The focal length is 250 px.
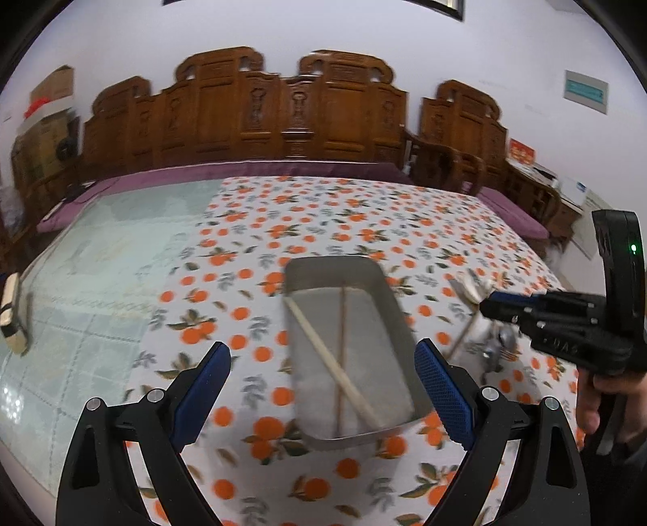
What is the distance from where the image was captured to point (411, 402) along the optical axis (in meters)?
0.224

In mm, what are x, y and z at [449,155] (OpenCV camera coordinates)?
(480, -455, 782)

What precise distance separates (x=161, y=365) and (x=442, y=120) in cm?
164.5

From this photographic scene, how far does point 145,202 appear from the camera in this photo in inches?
20.89

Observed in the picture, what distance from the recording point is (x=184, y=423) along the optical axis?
62 mm

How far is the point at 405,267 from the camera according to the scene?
15.51 inches

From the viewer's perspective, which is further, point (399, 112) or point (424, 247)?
point (399, 112)

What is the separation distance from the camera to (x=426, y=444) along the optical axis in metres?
0.187

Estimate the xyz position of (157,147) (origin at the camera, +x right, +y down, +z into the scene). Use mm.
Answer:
(-954, -737, 1054)

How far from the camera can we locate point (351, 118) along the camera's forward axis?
113.1 centimetres

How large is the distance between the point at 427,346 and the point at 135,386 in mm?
286

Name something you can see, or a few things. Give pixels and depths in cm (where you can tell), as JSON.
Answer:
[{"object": "tablecloth", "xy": [323, 211], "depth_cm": 51.8}, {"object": "small wooden block", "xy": [14, 311]}, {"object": "carved wooden bench", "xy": [282, 109], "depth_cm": 107.6}, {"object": "rectangular metal tray", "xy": [398, 328], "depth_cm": 25.9}]

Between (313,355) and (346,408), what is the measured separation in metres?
0.069

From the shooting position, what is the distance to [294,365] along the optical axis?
0.248 m

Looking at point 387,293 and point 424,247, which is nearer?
point 387,293

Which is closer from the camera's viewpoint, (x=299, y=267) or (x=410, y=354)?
(x=410, y=354)

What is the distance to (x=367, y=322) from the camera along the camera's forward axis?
300 millimetres

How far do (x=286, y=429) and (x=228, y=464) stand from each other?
6.7cm
